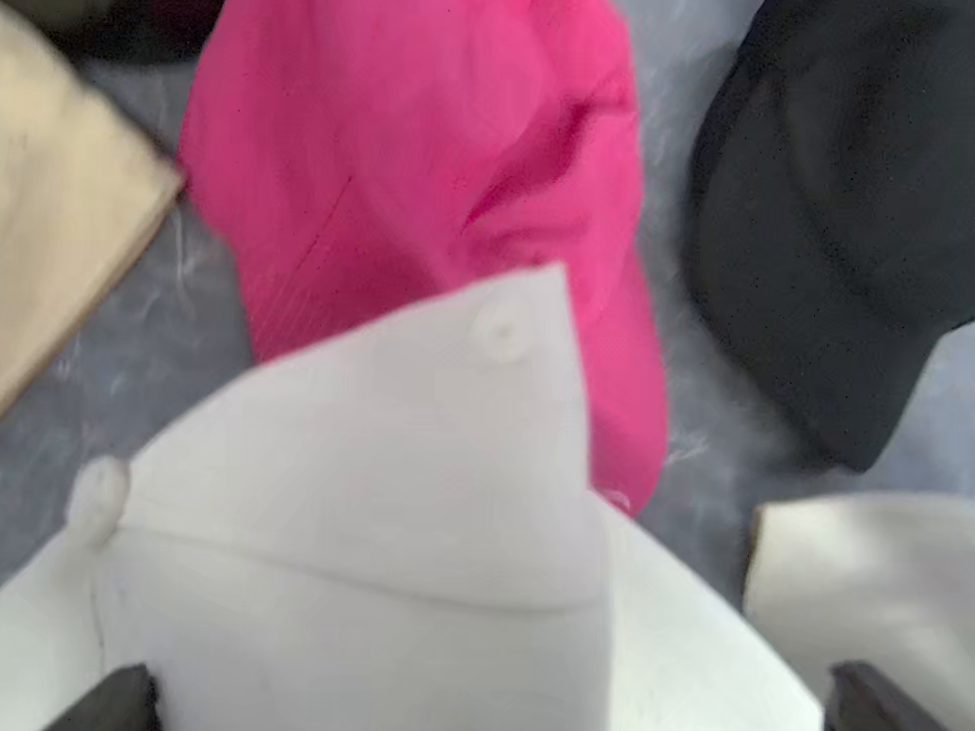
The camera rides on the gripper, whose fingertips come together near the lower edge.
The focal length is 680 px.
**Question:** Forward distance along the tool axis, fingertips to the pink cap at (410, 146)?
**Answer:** 16.7 centimetres

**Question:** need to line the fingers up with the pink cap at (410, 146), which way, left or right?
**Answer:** left

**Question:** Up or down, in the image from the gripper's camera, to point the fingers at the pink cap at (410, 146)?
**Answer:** up

